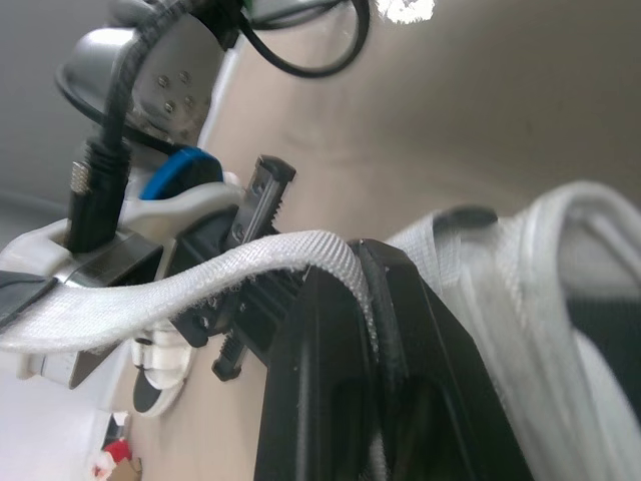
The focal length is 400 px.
Q: Estimate how far from the lens the surface at x=260, y=198 is. Measure in meters. Return JSON.
A: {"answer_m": 0.148}
Q: Which of these two is further from the camera: the surface at x=623, y=285, the surface at x=174, y=99? Return JSON.
A: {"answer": "surface at x=174, y=99"}
Q: How much more remote from the camera is the surface at x=230, y=186 than the surface at x=127, y=273 in meters? Return JSON.
A: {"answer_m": 0.062}
